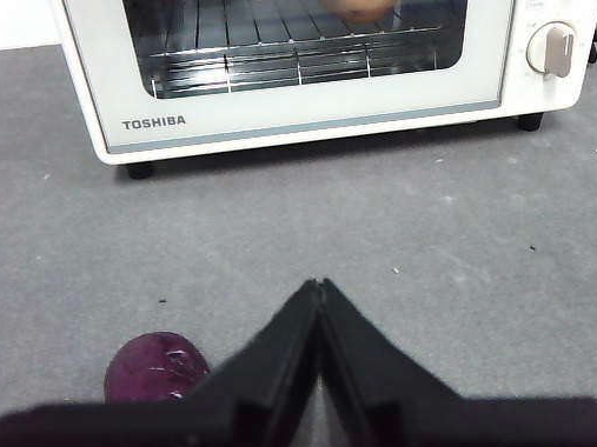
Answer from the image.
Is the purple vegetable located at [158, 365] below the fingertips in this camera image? yes
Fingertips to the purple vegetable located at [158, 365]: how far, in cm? approx. 11.6 centimeters
